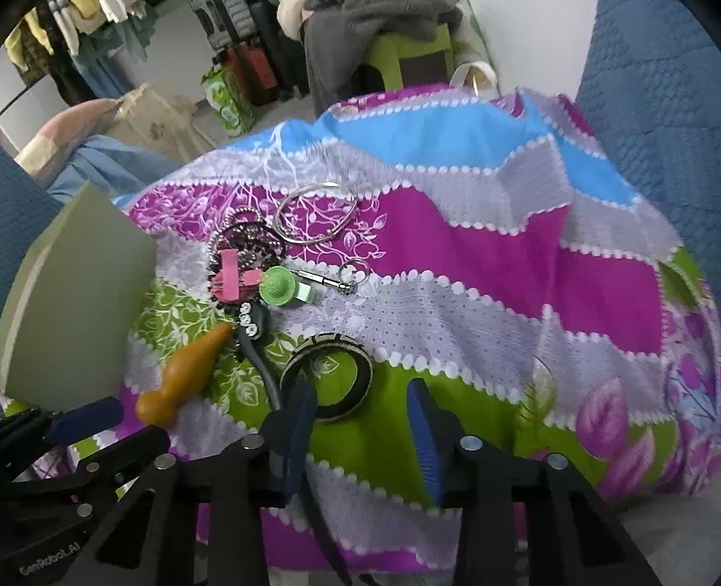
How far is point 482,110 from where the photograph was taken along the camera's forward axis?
190 millimetres

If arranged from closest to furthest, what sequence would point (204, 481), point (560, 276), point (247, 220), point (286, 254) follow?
point (204, 481) → point (560, 276) → point (286, 254) → point (247, 220)

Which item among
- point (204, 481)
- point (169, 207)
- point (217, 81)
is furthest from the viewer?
point (217, 81)

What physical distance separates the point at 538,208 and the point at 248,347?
0.190 meters

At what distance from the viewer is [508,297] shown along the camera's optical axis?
0.152 meters

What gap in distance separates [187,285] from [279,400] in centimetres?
12.5

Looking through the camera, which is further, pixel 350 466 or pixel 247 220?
pixel 247 220

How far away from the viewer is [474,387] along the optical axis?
0.412ft

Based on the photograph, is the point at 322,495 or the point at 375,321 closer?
the point at 322,495

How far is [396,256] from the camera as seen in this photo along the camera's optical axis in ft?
0.582

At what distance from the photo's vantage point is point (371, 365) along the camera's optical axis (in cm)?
14.2

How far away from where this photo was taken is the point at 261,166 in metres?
0.250

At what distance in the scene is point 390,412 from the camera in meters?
0.136

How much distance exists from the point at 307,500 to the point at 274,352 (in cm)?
8.6

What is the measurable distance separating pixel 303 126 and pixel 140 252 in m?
0.192

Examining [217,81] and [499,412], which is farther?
[217,81]

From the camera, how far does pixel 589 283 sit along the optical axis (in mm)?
138

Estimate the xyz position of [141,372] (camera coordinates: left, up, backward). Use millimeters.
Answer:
(166, -58, -173)

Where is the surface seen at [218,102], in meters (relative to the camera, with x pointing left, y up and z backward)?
(0.635, 0.871, -1.024)

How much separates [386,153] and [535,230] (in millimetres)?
136

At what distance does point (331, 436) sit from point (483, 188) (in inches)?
7.57

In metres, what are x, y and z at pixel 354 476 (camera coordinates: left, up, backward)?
(0.003, -0.088, -0.123)

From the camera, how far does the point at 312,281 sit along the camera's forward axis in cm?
18.8
